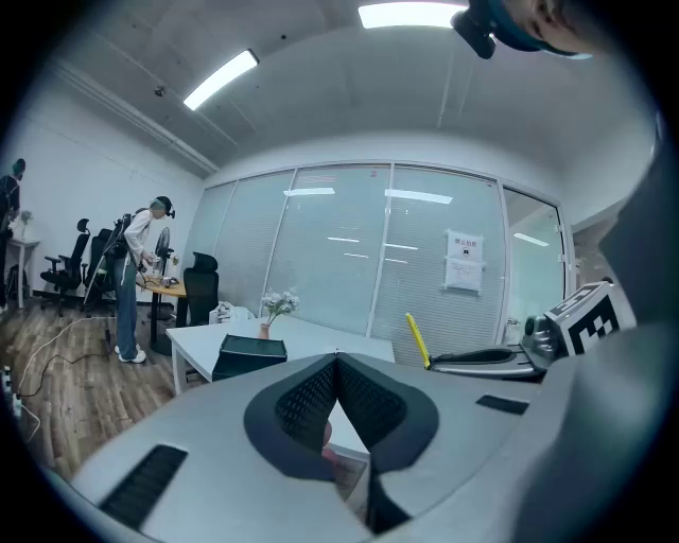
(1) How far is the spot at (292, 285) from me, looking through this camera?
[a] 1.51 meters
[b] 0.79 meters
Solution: [a]
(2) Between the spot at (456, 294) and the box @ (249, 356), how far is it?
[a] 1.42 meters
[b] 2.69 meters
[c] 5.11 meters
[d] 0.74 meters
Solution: [a]
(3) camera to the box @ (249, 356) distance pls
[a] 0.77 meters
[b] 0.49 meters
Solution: [b]
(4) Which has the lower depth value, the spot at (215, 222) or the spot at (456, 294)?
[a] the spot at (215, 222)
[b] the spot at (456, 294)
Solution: [b]
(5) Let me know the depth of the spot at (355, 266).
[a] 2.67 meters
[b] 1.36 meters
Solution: [b]
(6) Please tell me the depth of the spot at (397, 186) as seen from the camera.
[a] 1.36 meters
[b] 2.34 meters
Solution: [a]
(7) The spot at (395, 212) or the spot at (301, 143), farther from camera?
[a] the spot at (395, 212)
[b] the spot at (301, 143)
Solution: [b]
